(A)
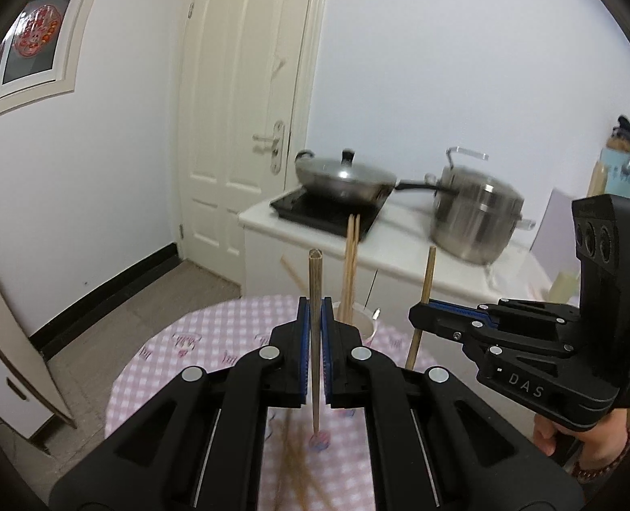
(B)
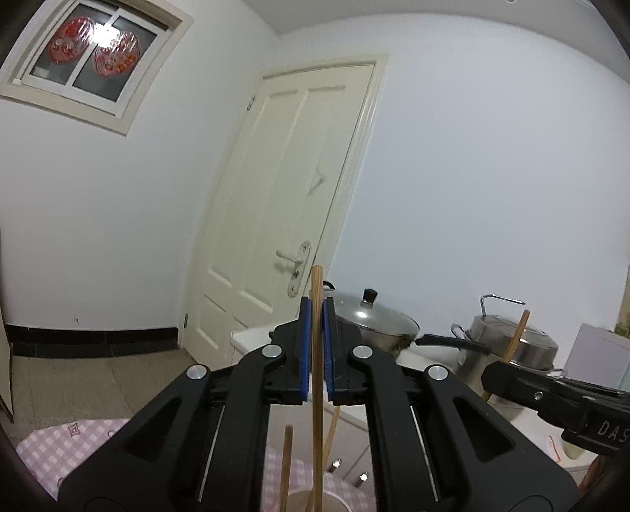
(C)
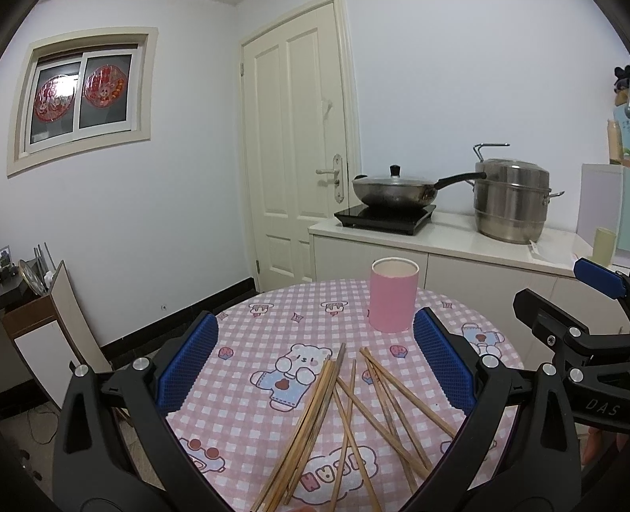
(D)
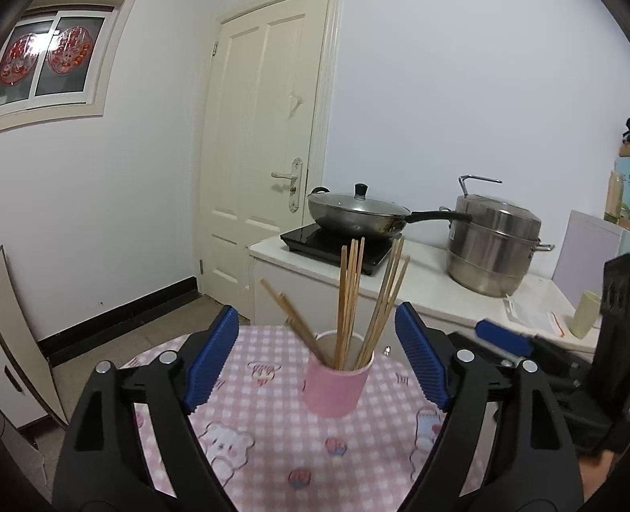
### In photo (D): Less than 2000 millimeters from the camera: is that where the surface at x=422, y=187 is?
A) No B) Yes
B)

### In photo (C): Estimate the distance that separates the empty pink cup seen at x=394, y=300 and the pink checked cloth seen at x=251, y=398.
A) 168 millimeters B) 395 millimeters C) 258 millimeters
C)

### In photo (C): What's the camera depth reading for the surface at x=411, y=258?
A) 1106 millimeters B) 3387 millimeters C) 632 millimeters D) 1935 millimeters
C)

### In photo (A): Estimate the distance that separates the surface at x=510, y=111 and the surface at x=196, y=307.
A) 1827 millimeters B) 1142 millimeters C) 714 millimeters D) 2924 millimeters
A)

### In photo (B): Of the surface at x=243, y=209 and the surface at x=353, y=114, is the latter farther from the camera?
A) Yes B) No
B)

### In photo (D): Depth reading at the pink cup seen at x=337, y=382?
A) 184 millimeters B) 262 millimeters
B)

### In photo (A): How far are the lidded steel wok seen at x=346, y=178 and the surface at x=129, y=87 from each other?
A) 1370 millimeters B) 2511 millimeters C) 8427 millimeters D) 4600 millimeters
A)

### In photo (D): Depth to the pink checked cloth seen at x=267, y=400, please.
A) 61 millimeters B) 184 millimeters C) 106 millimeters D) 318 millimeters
D)

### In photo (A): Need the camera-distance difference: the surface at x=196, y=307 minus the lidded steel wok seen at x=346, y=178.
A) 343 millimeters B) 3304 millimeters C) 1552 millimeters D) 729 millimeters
D)

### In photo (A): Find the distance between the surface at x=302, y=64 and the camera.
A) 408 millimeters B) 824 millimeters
B)

